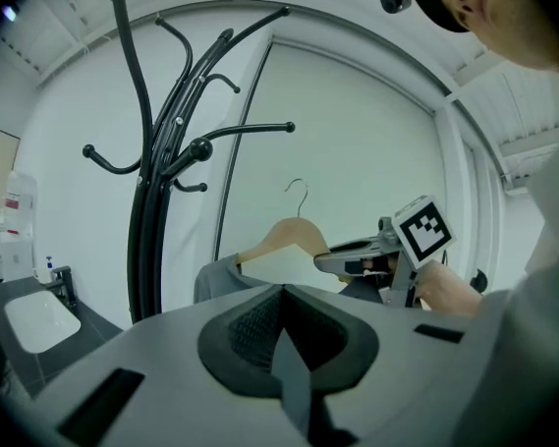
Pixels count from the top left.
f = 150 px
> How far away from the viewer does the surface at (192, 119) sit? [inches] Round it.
16 inches
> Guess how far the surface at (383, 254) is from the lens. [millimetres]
170 millimetres
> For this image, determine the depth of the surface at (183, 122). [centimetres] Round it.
18 centimetres
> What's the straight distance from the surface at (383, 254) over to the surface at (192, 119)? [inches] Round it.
26 inches
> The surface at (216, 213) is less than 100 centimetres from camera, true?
yes
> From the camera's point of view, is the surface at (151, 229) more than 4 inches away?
yes
